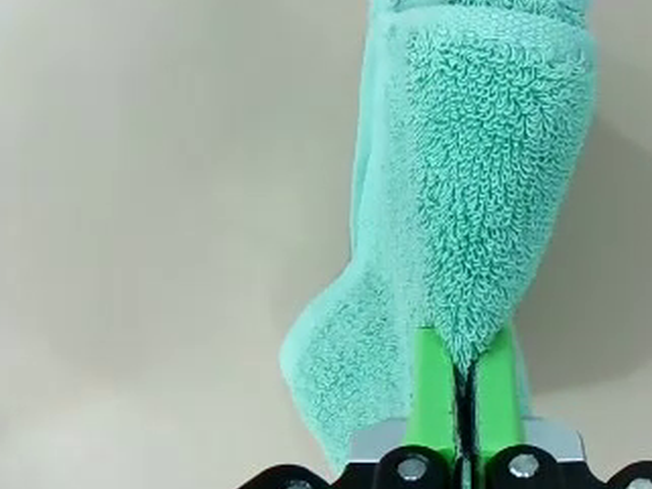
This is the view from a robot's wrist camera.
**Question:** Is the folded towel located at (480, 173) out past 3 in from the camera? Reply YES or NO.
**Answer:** YES

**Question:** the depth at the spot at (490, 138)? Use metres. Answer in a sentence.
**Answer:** The z-distance from the camera to the spot at (490, 138) is 0.135 m.

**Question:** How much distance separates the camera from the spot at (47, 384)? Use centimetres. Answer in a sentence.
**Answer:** Seen from the camera, the spot at (47, 384) lies at a depth of 41.4 cm.

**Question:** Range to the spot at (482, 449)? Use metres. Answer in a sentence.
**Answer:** The distance between the lens and the spot at (482, 449) is 0.112 m.

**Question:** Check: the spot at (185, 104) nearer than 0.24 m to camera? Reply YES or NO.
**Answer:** NO

